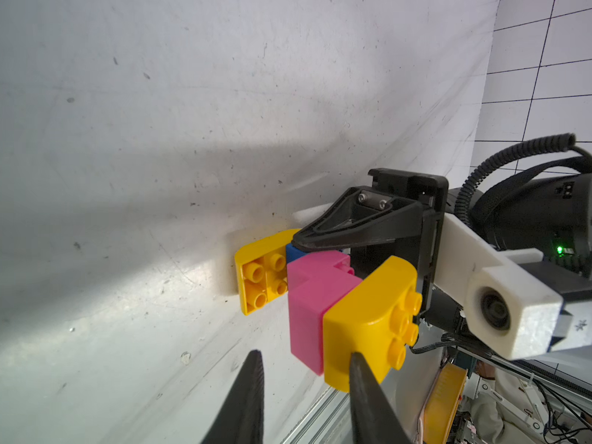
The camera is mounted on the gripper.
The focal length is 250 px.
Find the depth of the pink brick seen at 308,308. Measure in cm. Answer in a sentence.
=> In this image, the depth of the pink brick seen at 308,308 is roughly 10.2 centimetres.
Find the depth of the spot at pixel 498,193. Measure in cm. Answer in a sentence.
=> In this image, the depth of the spot at pixel 498,193 is roughly 18.8 centimetres.
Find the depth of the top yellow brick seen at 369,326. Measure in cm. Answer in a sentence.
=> In this image, the depth of the top yellow brick seen at 369,326 is roughly 8.8 centimetres.
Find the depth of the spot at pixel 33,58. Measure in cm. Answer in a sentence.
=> In this image, the depth of the spot at pixel 33,58 is roughly 8.4 centimetres.
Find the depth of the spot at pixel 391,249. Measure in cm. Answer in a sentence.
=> In this image, the depth of the spot at pixel 391,249 is roughly 17.9 centimetres.
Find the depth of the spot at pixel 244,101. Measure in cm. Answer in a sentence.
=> In this image, the depth of the spot at pixel 244,101 is roughly 13.7 centimetres.
